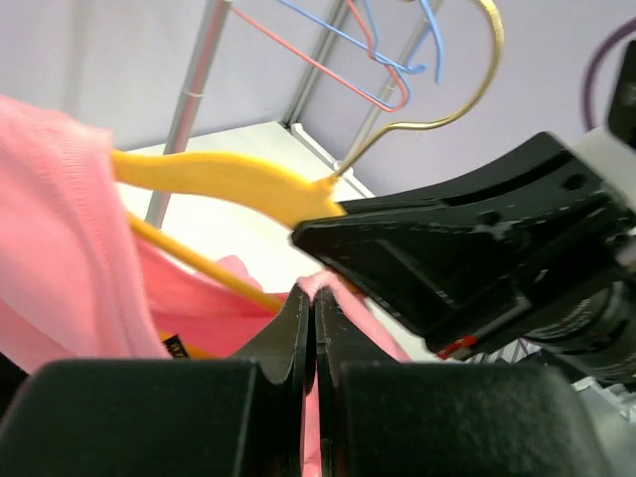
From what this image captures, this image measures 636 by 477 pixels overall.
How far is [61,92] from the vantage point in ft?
1.761

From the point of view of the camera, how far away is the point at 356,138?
92.1 centimetres

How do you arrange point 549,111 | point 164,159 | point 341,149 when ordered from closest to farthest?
point 164,159 → point 549,111 → point 341,149

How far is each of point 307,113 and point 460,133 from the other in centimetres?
40.8

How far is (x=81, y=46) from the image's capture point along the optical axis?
51.4 centimetres

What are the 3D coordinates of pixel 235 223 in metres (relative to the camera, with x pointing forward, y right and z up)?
(0.695, -0.151, 0.034)

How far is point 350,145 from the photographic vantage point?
991mm

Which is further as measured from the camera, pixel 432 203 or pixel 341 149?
pixel 341 149

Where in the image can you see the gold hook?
(480,92)

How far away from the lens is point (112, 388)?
3.2 cm

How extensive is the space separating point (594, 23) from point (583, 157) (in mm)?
687

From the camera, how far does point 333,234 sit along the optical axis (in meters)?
0.166

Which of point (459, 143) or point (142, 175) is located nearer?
point (142, 175)

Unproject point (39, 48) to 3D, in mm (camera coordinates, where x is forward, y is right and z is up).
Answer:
(476, -348, 241)

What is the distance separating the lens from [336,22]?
2.936 feet

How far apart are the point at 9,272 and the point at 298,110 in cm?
95.9

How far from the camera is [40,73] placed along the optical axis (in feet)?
1.630

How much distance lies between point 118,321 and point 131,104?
0.594 m
